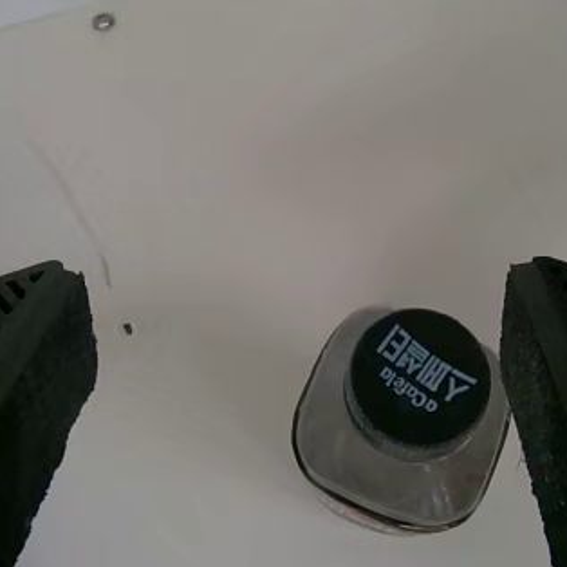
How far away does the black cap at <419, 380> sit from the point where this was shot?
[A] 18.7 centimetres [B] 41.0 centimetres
A
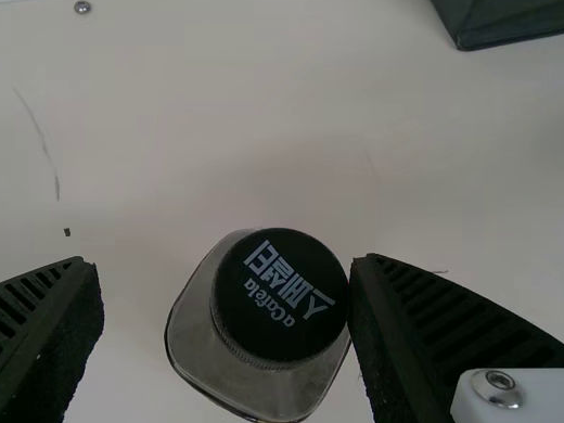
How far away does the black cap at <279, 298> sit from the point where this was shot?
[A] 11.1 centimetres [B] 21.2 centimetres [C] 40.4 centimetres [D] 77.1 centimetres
A
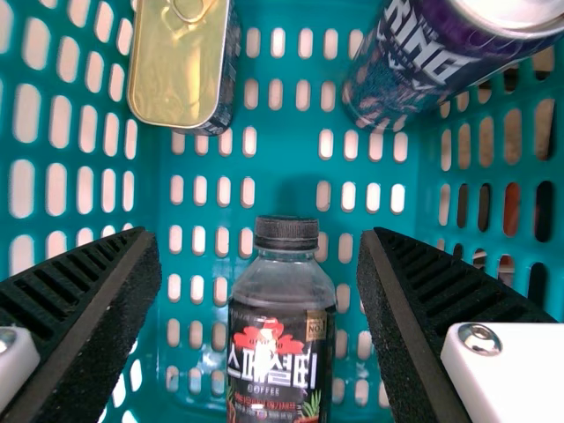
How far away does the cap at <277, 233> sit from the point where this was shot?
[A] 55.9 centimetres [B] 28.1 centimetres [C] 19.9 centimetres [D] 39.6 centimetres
C
